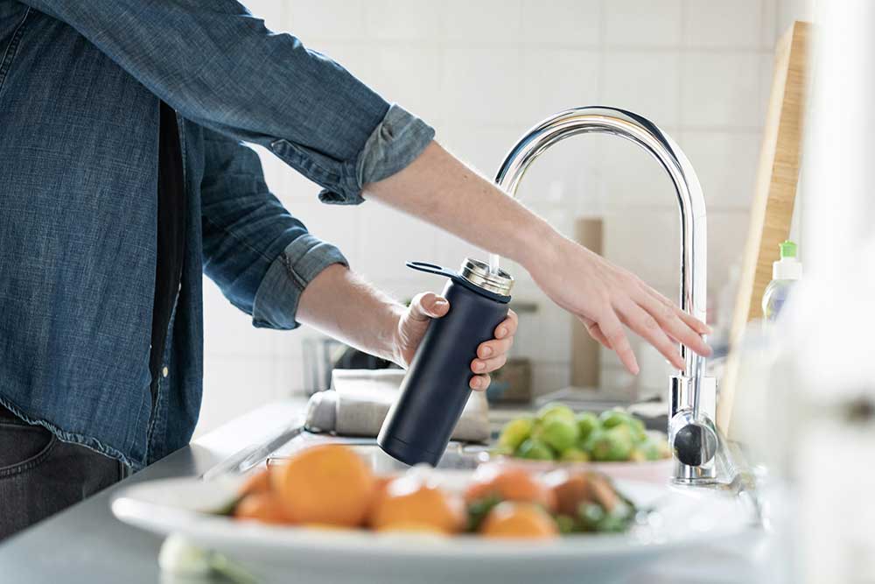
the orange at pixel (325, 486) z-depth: 1.27 m
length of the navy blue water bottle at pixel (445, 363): 0.23 m
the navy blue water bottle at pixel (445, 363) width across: 0.06 m
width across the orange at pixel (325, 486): 0.08 m
